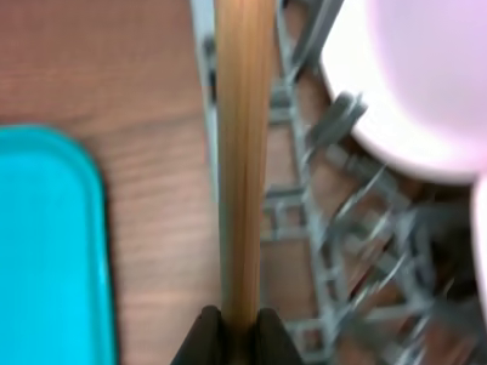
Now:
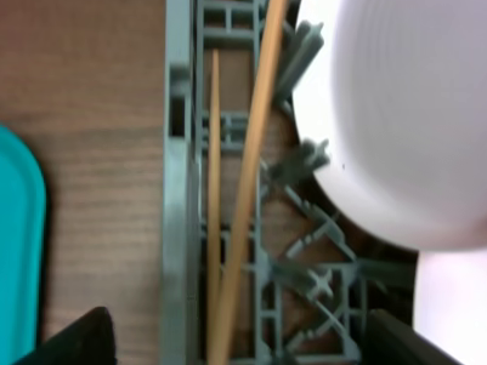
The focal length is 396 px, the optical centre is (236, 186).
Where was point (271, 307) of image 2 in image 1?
[330, 265]
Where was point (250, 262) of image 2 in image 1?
[302, 225]
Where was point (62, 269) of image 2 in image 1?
[127, 257]
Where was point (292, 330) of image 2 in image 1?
[355, 286]
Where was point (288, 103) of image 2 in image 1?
[318, 66]
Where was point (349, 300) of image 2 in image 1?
[411, 248]
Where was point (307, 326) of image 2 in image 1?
[372, 279]
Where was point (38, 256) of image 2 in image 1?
[103, 246]
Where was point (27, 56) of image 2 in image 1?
[65, 64]
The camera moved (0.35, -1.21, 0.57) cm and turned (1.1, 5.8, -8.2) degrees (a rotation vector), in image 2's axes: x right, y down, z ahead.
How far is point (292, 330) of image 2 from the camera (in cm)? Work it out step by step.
Same point in image 1: (355, 286)
Lens distortion: small
With the camera's turn undone = (355, 286) rotated by (-1.1, -5.8, 8.2) degrees = (298, 305)
Parallax in y = 305 − 330 = -25 px
Pixels from centre = 305 − 186 = 119 px
Depth = (focal length × move down − pixels from centre × move ahead) / parallax = (396 × (-1.21) − 119 × 0.57) / (-25) = (-479.16 − 67.83) / (-25) = -546.99 / (-25) = 21.9 cm
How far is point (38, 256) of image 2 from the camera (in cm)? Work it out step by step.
Same point in image 1: (103, 246)
Lens distortion: small
With the camera's turn undone = (103, 246) rotated by (-1.1, -5.8, 8.2) degrees = (48, 233)
Parallax in y = 233 − 256 = -23 px
Pixels from centre = 233 − 186 = 47 px
Depth = (focal length × move down − pixels from centre × move ahead) / parallax = (396 × (-1.21) − 47 × 0.57) / (-23) = (-479.16 − 26.79) / (-23) = -505.95 / (-23) = 22.0 cm
